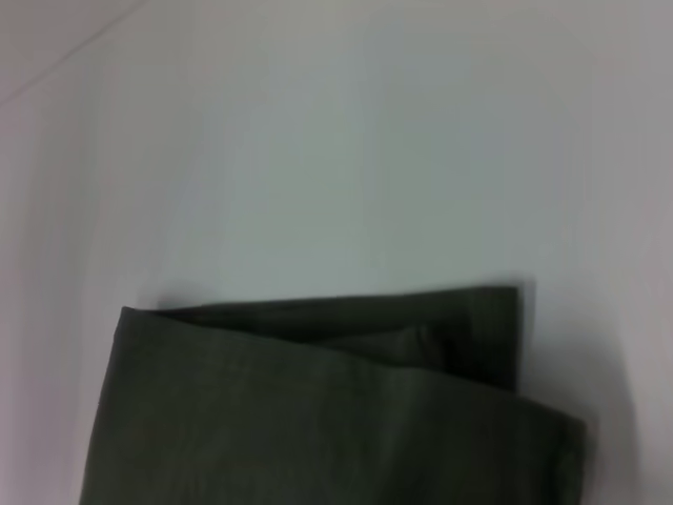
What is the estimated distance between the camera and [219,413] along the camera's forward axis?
0.941 ft

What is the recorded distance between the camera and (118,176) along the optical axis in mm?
422

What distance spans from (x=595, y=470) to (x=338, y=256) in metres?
0.136

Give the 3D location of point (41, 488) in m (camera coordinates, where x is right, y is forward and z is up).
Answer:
(-0.196, 0.417, -0.152)

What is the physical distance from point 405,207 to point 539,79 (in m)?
0.071

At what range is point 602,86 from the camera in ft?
0.728

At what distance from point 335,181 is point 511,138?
0.087 m

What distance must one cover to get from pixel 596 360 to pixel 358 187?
0.127 m

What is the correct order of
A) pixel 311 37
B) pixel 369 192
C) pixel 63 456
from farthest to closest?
pixel 63 456
pixel 311 37
pixel 369 192

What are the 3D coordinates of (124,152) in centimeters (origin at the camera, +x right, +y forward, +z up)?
(-14.4, 42.2, 6.8)

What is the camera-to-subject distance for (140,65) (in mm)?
426

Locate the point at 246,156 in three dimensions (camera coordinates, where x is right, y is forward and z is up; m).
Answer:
(-0.052, 0.341, 0.053)

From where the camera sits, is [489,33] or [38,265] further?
[38,265]

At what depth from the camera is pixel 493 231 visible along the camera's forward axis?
9.39 inches

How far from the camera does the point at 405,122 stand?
275 millimetres

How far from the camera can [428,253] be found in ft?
0.838

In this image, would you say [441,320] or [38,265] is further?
[38,265]

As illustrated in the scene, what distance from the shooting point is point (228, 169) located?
34.9cm

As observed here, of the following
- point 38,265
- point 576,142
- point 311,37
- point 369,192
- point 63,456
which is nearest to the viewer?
point 576,142

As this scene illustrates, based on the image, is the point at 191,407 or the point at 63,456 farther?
the point at 63,456

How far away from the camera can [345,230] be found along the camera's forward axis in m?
0.287

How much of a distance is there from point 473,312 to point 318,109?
0.441 feet

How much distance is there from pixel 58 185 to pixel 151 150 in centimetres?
11.8
